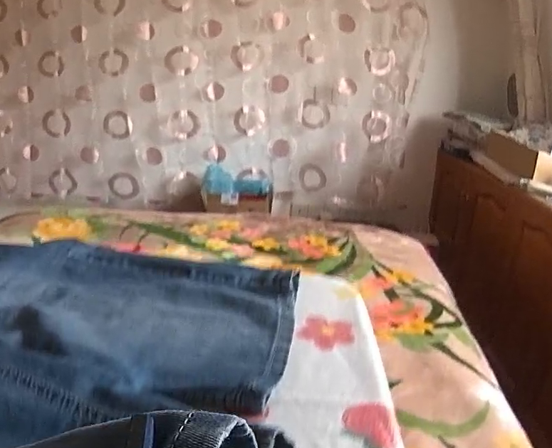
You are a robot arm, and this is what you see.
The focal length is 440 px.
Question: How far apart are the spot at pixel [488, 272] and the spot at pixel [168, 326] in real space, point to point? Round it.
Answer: Around 160 cm

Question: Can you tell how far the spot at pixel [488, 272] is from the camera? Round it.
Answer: Around 165 cm

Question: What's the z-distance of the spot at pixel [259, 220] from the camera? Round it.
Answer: Around 150 cm

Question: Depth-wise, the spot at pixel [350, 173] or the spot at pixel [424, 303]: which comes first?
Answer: The spot at pixel [424, 303]

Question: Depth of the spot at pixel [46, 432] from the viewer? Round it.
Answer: Around 22 cm

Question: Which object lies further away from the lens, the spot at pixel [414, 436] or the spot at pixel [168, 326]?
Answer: The spot at pixel [414, 436]

